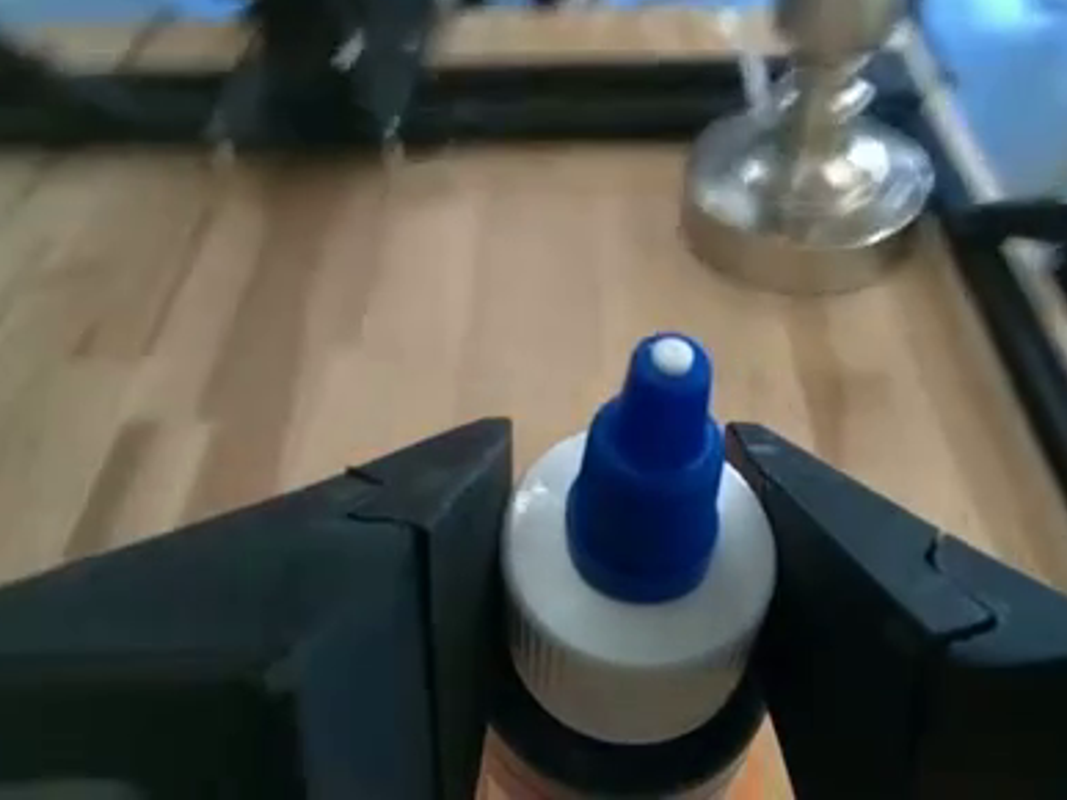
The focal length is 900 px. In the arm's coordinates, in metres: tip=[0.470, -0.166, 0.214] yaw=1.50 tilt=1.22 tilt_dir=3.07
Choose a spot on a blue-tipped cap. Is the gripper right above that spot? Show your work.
Blue-tipped cap: pixel (652, 459)
Spot straight below the gripper: below the image
Gap right in the image ≈ 0.000 m
Gap up in the image ≈ -0.022 m (measured parallel to the ground, though from here the point appears above the landing spot)
Image right, in the arm's axes = (cos(yaw), sin(yaw)) = (cos(1.50), sin(1.50)) = (0.071, 0.997)
Image up, in the arm's axes = (-sin(yaw), cos(yaw)) = (-0.997, 0.071)
Move = gap right × image right + gap up × image up = 0.000 × (0.071, 0.997) + (-0.022) × (-0.997, 0.071) = (0.022, -0.002) m
New position = tip + move = (0.470, -0.166) + (0.022, -0.002) = (0.492, -0.168) m
Distance to move = √(0.022² + (-0.002)²) = 0.022 m
Lined up (within 0.02 m)? 0.022 ≥ 0.02, so no
